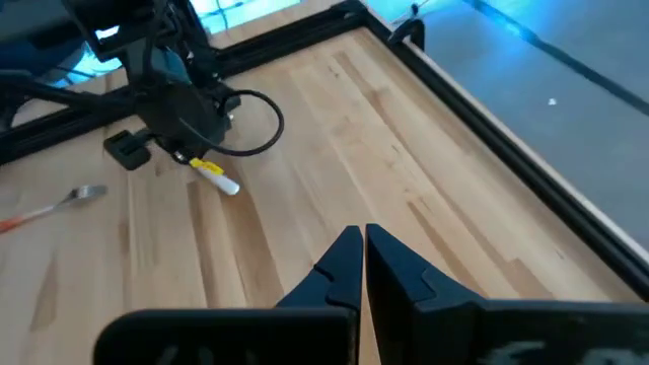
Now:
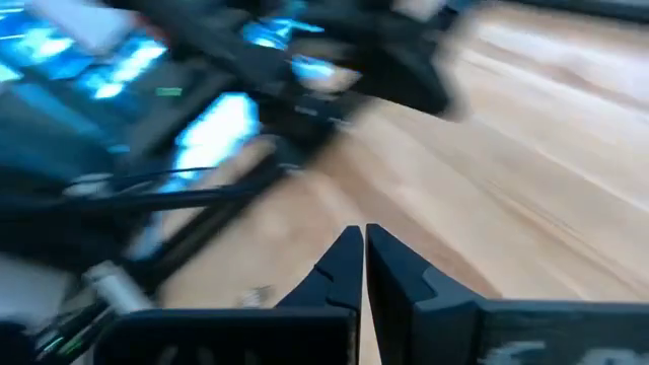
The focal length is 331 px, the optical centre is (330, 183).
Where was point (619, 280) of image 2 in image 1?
[326, 228]
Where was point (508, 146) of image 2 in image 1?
[316, 132]
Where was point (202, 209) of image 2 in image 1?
[63, 108]
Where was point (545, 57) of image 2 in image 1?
[370, 79]
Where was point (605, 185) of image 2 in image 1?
[352, 172]
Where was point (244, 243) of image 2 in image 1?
[96, 151]
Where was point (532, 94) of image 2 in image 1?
[349, 102]
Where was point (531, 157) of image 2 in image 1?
[325, 144]
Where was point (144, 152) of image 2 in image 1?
[17, 36]
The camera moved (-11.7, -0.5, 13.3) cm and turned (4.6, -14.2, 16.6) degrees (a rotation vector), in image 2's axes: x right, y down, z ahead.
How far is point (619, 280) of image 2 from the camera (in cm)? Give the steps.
Same point in image 1: (326, 228)
Lens distortion: small
Without the rotation = (326, 228) rotated by (-4.6, 14.2, -16.6) degrees = (427, 244)
Shift in x = 427 - 619 = -192 px
Pixels from centre = 427 - 330 = 97 px
Depth = (focal length × move right - pixels from centre × move ahead) / shift = (331 × (-11.7) - 97 × 13.3) / (-192) = (-3872.7 - 1290.1) / (-192) = -5162.8 / (-192) = 26.9 cm
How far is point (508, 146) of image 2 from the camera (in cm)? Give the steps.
Same point in image 1: (316, 132)
Lens distortion: small
Without the rotation = (316, 132) rotated by (-4.6, 14.2, -16.6) degrees = (387, 152)
Shift in x = 387 - 508 = -121 px
Pixels from centre = 387 - 330 = 57 px
Depth = (focal length × move right - pixels from centre × move ahead) / shift = (331 × (-11.7) - 57 × 13.3) / (-121) = (-3872.7 - 758.1) / (-121) = -4630.8 / (-121) = 38.3 cm
